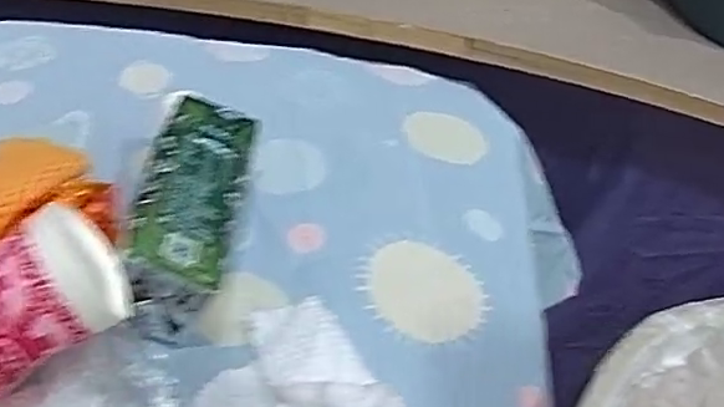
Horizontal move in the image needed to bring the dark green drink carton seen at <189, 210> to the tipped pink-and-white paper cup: left.
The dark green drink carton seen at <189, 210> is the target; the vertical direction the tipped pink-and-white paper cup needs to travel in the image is up.
